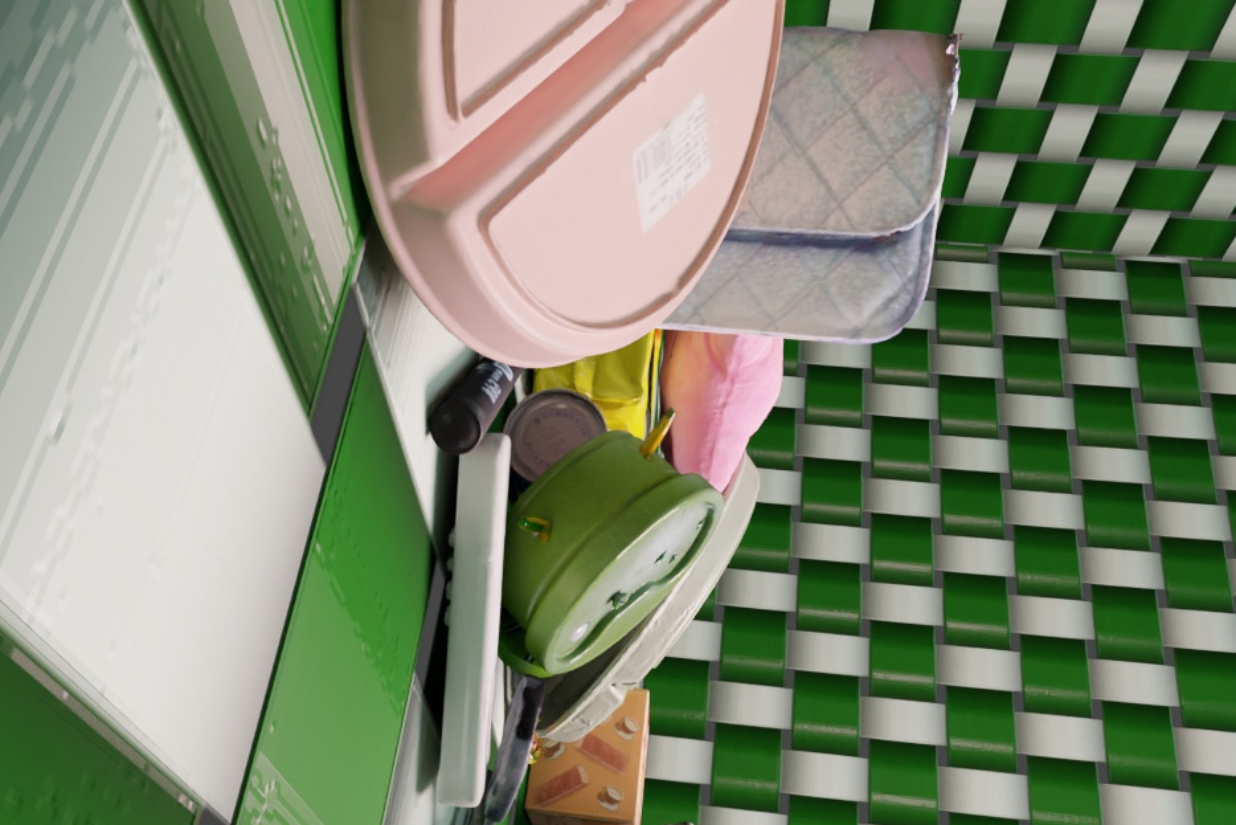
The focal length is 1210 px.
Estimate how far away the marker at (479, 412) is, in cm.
49.8
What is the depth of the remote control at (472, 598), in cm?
49.5
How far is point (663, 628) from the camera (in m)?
0.768
